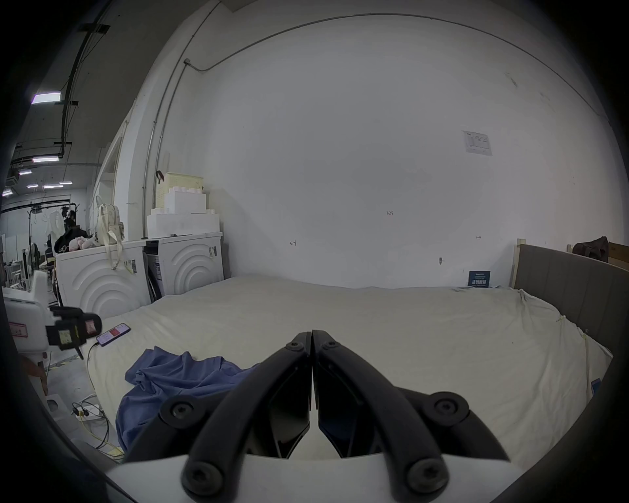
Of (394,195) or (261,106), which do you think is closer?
(394,195)

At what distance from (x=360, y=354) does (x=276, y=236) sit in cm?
102.8

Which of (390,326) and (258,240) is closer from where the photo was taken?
(390,326)

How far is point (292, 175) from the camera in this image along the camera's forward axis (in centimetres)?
122.8

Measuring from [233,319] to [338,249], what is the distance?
762 mm

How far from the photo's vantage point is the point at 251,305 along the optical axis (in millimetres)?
813

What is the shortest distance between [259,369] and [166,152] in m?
2.370

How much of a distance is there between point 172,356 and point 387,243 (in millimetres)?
1170

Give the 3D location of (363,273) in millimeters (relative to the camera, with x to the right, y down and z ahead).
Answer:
(311, 137, 1149)

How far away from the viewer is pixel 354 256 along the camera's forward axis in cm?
115.8

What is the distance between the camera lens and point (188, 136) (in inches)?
62.54

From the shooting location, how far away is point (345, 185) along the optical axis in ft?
3.677

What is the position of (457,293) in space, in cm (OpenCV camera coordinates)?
(79.6, 23.0, 82.6)

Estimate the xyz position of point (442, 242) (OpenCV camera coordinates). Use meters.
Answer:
(0.779, -0.060, 0.963)

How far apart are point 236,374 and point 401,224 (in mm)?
1087

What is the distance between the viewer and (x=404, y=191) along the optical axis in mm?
1008

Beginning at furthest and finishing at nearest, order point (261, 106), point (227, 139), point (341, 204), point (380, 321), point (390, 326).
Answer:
point (227, 139)
point (261, 106)
point (341, 204)
point (380, 321)
point (390, 326)

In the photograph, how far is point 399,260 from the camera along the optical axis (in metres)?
1.067

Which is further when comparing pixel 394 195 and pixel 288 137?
pixel 288 137

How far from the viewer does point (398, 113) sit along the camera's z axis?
0.927 metres

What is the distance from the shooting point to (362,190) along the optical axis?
3.577ft

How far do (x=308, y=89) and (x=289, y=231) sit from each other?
3.765 ft

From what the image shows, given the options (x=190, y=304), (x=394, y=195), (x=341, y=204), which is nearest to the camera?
(x=190, y=304)
